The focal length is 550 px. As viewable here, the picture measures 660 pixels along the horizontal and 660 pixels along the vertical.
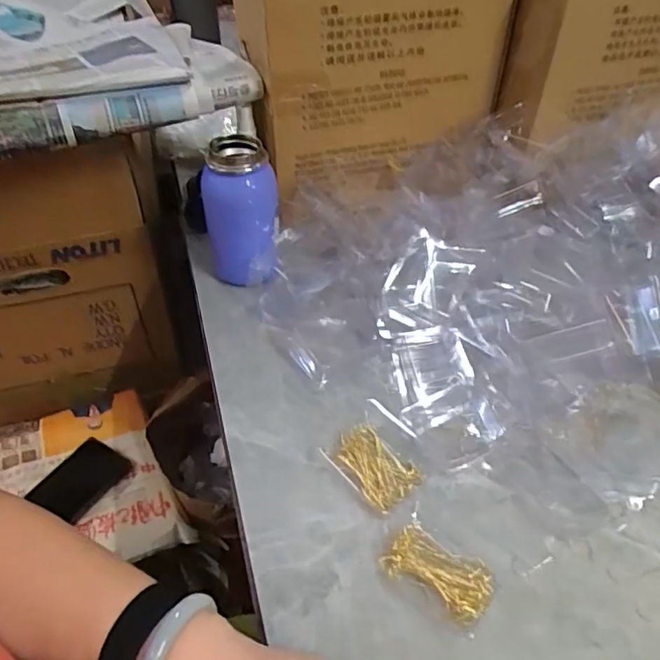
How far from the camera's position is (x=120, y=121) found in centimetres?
53.1

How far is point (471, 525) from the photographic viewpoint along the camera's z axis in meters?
0.40

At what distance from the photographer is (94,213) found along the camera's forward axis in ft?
2.21

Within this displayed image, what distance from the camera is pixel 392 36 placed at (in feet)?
1.89

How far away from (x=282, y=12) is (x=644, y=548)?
1.828 ft

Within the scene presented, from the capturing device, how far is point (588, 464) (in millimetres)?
439

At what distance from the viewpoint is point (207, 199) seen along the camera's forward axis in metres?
0.55

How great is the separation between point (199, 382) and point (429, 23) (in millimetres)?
561

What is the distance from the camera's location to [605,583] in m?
0.38

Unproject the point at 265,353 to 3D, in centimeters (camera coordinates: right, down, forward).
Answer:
(-6.2, 2.3, 52.7)

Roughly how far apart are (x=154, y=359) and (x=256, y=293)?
36.7 cm

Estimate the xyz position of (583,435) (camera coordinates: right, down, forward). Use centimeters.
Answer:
(21.1, 8.8, 45.5)

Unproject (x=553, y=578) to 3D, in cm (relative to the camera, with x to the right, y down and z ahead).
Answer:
(15.5, 17.2, 37.9)

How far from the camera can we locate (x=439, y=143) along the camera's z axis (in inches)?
26.18

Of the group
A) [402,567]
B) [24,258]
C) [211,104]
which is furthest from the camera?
[24,258]

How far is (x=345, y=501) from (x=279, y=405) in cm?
10.8

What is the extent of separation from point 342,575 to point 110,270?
52.8cm

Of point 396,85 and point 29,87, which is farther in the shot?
point 396,85

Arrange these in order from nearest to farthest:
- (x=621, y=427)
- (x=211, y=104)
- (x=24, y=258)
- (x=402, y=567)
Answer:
(x=402, y=567) → (x=621, y=427) → (x=211, y=104) → (x=24, y=258)

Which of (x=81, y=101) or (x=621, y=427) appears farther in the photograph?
(x=81, y=101)

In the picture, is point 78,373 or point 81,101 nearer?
point 81,101

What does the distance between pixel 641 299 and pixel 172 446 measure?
68.3 centimetres

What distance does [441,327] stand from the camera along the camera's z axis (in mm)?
521
